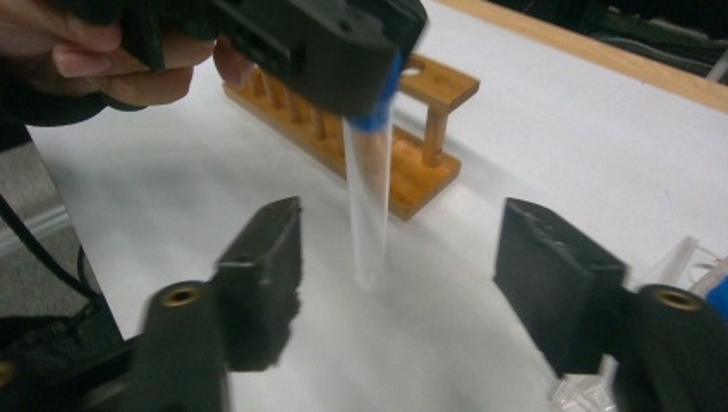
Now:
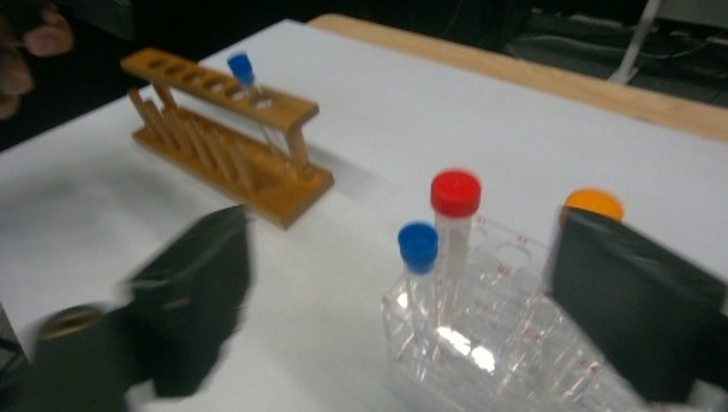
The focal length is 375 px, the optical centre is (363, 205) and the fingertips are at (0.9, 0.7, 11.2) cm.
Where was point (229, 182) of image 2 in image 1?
[338, 156]
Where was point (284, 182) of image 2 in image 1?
[406, 166]
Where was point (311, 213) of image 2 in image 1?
[434, 205]
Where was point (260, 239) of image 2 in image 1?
[375, 226]
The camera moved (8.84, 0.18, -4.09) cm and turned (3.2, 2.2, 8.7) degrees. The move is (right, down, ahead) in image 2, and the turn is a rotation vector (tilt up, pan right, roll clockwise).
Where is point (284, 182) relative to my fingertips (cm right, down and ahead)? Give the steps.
Match in image 1: (406, 166)
Lens distortion: small
With the camera's turn undone = (406, 166) rotated by (-3.2, -2.2, -8.7) degrees = (387, 182)
Parallax in x = 387 - 284 = 103 px
Pixels from centre = 387 - 363 = 24 px
Depth = (focal length · move right - pixels from centre · move ahead) / parallax = (375 · 8.84 - 24 · (-4.09)) / 103 = (3315 - (-98.16)) / 103 = 3413.16 / 103 = 33.1 cm
Right of the camera = (x - centre x) · depth / focal length = (284 - 363) · 33.1 / 375 = -7.0 cm
Down from the camera = (y - centre y) · depth / focal length = (182 - 205) · 33.1 / 375 = -2.0 cm
From the fingertips = (right, down, depth) - fingertips = (-7.0, -2.0, 33.1) - (0.9, 0.7, 11.2) = (-7.9, -2.7, 21.9) cm
If I closed now, would that point be between the fingertips? no
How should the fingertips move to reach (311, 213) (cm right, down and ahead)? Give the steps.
Match in image 1: (434, 205)
Lens distortion: small
With the camera's turn undone = (434, 205) rotated by (-3.2, -2.2, -8.7) degrees = (420, 216)
Parallax in x = 420 - 311 = 109 px
Pixels from centre = 420 - 363 = 57 px
Depth = (focal length · move right - pixels from centre · move ahead) / parallax = (375 · 8.84 - 57 · (-4.09)) / 109 = (3315 - (-233.13)) / 109 = 3548.13 / 109 = 32.6 cm
Right of the camera = (x - centre x) · depth / focal length = (311 - 363) · 32.6 / 375 = -4.5 cm
Down from the camera = (y - centre y) · depth / focal length = (213 - 205) · 32.6 / 375 = 0.7 cm
From the fingertips = (right, down, depth) - fingertips = (-4.5, 0.7, 32.6) - (0.9, 0.7, 11.2) = (-5.4, 0.0, 21.4) cm
If I closed now, would that point be between the fingertips? no
